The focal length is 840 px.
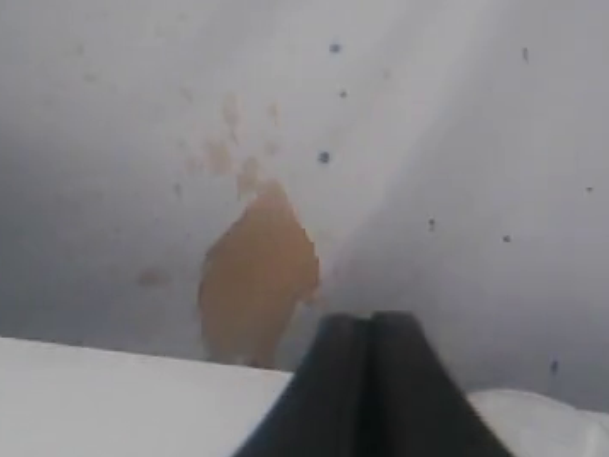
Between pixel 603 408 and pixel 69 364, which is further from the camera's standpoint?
pixel 603 408

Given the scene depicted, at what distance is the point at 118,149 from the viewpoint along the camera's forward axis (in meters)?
0.771

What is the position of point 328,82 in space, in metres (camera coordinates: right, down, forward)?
(0.021, -0.129, 0.734)

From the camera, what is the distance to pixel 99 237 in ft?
2.635

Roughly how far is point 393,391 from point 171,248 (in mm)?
721

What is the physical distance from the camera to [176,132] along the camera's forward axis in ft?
2.501

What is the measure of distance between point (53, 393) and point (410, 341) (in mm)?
571

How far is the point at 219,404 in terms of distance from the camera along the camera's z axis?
0.652 metres

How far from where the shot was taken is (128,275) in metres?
0.815

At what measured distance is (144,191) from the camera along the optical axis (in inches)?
30.90

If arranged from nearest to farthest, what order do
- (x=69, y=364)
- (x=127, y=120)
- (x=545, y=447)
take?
(x=545, y=447) → (x=69, y=364) → (x=127, y=120)

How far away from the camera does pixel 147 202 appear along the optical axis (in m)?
0.788

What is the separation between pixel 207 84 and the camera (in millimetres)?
744

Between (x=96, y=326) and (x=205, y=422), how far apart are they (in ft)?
0.799

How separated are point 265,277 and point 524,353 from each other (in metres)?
0.256

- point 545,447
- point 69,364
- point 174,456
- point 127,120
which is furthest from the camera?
point 127,120

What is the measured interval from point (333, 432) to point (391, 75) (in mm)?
661

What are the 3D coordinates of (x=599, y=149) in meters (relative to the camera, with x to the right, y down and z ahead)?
(0.261, -0.070, 0.729)

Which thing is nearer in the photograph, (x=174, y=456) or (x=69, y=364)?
(x=174, y=456)

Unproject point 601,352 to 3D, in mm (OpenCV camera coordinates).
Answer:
(280, 116, 798)

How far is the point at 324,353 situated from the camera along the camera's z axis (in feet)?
0.339

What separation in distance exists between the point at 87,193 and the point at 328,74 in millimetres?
249
